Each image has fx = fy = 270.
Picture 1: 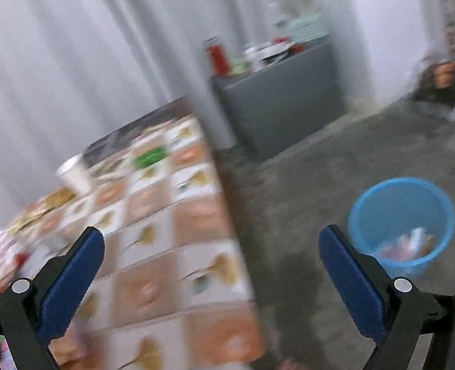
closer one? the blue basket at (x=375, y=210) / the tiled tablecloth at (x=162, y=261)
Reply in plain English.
The tiled tablecloth is closest.
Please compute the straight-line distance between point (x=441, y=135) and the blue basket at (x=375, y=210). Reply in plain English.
Estimated: 66.8 cm.
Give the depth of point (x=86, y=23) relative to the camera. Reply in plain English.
94.4 cm or so.
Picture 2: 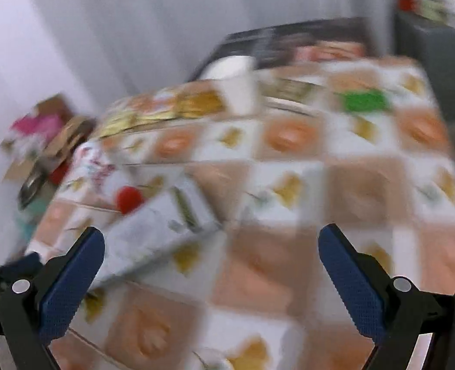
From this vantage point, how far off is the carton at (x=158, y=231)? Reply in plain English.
The carton at (x=158, y=231) sits about 27.0 cm away.
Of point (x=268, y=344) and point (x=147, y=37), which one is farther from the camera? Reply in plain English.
Point (x=147, y=37), by depth.
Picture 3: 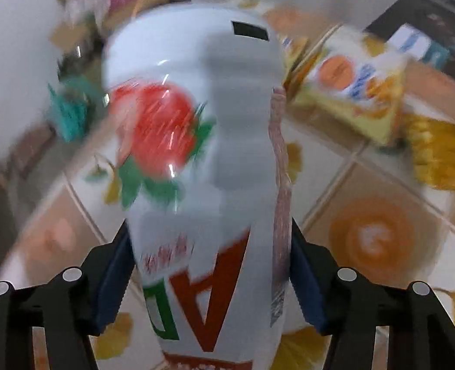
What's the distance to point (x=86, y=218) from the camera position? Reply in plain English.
20.9 cm from the camera.
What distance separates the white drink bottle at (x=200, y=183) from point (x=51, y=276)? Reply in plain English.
Around 20.3 cm.
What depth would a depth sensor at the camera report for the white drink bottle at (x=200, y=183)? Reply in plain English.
7.7 cm, roughly.
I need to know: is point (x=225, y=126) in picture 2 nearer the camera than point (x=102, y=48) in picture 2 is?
Yes
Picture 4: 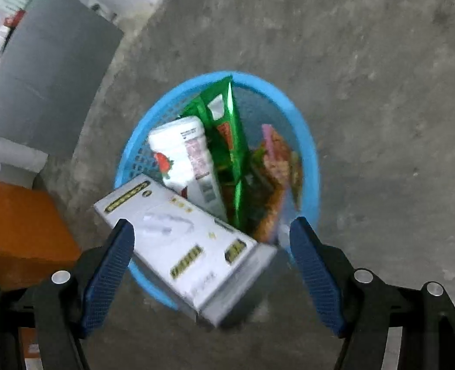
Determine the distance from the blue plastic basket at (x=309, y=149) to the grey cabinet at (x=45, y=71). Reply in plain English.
About 89.1 cm.
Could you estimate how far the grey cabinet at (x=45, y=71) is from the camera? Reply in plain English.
69.0 cm, roughly.
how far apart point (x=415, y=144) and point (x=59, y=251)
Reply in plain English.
approx 90.4 cm
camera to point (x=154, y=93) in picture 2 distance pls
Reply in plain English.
Approximately 52.8 cm.
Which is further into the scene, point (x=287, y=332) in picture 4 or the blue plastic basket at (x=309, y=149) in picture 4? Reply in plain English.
It would be point (x=287, y=332) in picture 4.
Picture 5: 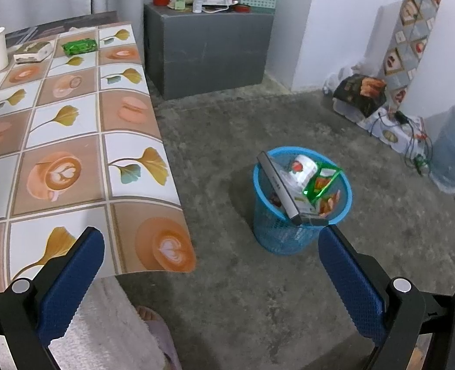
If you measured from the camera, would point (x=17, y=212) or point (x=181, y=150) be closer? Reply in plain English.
Point (x=17, y=212).
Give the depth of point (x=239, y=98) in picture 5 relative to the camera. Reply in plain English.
Around 123.6 cm.
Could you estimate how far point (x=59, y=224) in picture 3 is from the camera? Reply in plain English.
I'd say 21.0 cm.
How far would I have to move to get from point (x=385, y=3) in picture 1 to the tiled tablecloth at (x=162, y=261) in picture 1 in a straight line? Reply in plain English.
My estimate is 138.0 cm.
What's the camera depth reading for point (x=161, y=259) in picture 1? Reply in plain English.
Point (x=161, y=259) in picture 1 sits about 30.6 cm away.
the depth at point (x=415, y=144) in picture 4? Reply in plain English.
Estimated at 36.8 cm.
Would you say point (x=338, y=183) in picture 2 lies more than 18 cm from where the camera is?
Yes
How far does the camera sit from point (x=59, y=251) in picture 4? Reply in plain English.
Estimated at 66.4 cm.
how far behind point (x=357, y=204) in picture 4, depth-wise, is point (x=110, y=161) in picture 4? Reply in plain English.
34.2 cm farther.
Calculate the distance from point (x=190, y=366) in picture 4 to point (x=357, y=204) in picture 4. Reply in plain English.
Straight line: 48.2 cm.
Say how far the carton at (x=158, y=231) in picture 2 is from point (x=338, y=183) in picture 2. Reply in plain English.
Somewhere around 20.0 cm.
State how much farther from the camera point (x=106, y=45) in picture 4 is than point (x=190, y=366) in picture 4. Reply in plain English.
Just about 34.9 cm.
